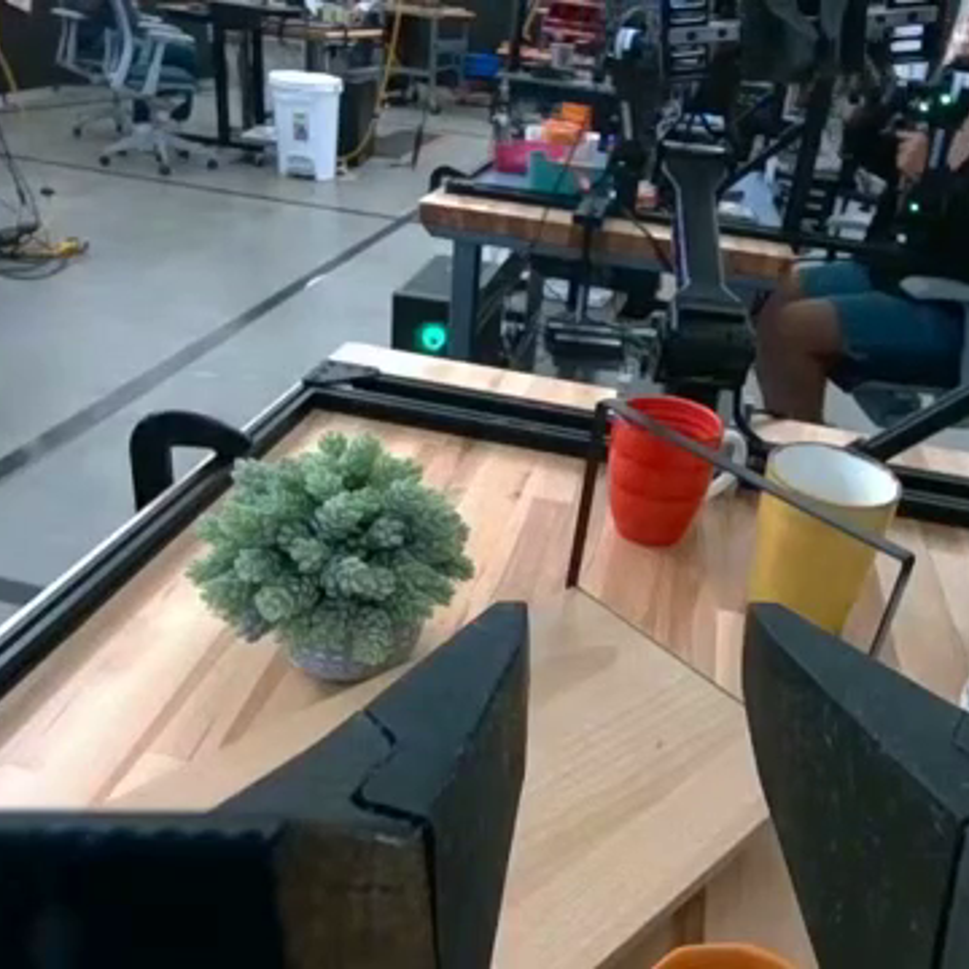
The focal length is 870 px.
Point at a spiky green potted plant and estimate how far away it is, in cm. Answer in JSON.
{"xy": [332, 563], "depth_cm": 46.5}
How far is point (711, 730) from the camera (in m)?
0.477
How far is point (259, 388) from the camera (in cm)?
304.1
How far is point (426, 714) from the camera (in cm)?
7.3
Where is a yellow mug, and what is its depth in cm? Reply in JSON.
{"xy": [811, 561], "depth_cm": 60.2}
